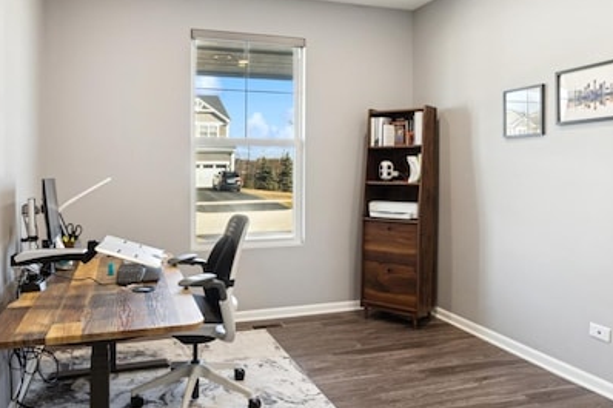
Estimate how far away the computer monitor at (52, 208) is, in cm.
270.1
